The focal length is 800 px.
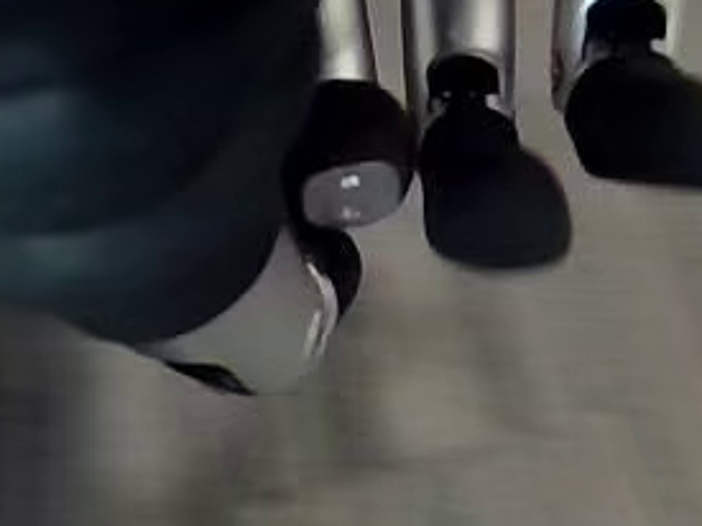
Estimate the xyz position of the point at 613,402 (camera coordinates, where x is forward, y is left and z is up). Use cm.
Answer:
(71.2, -21.5, -11.3)

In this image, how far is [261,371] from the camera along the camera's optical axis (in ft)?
0.496

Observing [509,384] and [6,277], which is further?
[509,384]

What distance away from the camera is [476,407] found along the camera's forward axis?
27.43 inches

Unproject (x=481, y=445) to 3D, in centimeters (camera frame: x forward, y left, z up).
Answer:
(68.6, -10.3, -14.6)

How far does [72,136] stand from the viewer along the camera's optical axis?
81 mm

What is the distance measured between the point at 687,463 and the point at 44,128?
27.93 inches

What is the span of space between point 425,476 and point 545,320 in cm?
17.4

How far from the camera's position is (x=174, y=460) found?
25.76 inches

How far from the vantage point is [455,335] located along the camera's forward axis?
2.355 ft

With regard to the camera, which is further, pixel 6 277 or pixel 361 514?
pixel 361 514

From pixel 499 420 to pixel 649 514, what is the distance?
0.424 feet

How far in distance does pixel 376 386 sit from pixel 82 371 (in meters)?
0.248

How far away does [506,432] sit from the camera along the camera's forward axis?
69.2 centimetres

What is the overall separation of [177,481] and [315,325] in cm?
53.0

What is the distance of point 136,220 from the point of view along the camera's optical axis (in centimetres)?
9.7

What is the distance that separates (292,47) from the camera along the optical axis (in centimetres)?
9.1

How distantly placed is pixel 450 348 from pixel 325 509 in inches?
6.70

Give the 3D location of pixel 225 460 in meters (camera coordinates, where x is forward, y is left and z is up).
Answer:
(0.658, 0.102, -0.158)

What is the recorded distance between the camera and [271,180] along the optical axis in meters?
0.113
